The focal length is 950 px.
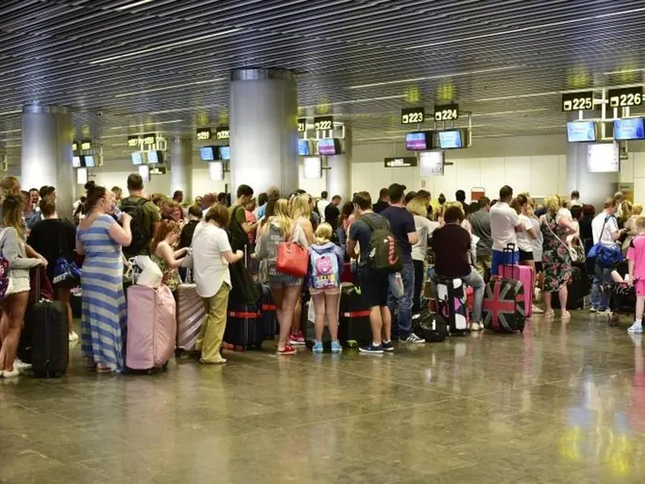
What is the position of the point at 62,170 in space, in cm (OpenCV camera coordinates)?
(-575, -157, 2107)

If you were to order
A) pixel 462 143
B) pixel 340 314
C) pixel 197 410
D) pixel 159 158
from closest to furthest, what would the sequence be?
pixel 197 410, pixel 340 314, pixel 462 143, pixel 159 158

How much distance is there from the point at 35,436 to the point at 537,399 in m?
4.14

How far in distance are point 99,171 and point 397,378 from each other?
38.5m

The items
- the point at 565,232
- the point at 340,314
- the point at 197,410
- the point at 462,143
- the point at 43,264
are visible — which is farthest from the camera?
the point at 462,143

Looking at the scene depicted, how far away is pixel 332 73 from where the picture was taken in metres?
16.1

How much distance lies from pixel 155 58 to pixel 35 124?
7.68m

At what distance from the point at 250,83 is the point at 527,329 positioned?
5775mm

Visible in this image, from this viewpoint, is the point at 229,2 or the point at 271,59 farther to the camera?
the point at 271,59

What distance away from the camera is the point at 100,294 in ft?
30.2

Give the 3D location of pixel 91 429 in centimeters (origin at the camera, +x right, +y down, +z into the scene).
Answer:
(-172, 140, 709)

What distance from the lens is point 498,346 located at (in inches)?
446

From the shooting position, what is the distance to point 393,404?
8017mm

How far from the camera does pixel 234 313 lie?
10904mm

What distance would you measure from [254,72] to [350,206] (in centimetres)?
323

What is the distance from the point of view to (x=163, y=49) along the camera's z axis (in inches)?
535

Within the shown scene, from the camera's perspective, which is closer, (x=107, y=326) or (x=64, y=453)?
(x=64, y=453)

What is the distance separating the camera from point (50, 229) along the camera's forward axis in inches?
418

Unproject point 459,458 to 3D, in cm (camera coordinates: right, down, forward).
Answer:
(91, 143, 630)

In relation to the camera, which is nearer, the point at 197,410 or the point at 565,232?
the point at 197,410

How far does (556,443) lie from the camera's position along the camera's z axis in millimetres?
6679

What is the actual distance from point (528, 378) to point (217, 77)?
9450mm

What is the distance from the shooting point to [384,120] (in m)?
26.2
